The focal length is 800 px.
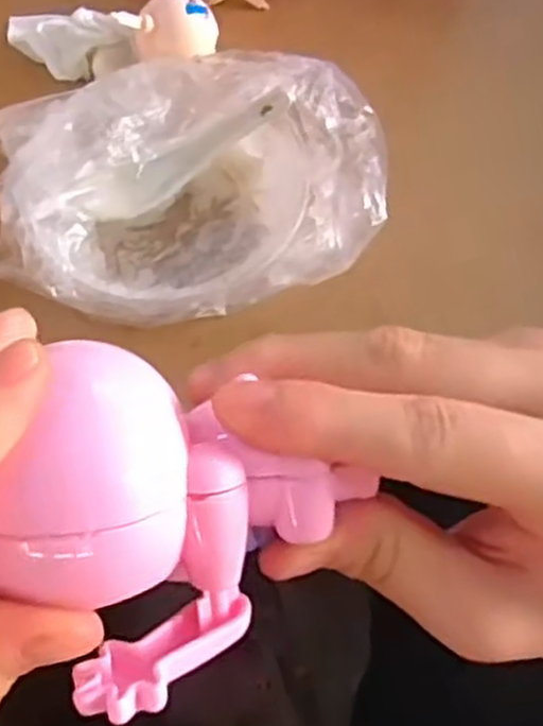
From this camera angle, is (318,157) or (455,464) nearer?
(455,464)

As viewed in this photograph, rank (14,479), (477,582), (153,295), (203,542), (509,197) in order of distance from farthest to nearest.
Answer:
(509,197), (153,295), (477,582), (203,542), (14,479)

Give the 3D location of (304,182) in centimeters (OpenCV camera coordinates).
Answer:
(1.7, -9.4, 41.1)

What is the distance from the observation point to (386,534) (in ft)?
0.629

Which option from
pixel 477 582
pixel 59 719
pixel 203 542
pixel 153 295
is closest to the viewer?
pixel 203 542

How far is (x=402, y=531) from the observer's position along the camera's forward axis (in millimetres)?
193

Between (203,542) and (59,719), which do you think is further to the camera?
(59,719)

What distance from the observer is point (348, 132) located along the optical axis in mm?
393

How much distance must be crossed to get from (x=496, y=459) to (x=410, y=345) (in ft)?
0.102

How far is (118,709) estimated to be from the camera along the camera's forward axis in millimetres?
159

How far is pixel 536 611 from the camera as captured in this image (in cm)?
19.3

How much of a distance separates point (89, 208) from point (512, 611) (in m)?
0.299

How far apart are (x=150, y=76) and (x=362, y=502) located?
318mm

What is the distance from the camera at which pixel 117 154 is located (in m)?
0.396

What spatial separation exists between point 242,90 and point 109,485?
11.91 inches

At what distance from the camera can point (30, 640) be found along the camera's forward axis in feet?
0.519

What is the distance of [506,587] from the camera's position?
19.4 cm

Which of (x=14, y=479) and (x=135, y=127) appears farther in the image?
(x=135, y=127)

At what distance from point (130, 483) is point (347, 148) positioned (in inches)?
10.91

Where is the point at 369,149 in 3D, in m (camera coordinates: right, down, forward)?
(0.050, -0.109, 0.402)

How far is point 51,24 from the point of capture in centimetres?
44.7

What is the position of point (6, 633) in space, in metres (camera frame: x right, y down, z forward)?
(-0.050, 0.050, 0.157)

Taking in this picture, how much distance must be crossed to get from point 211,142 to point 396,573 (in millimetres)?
289
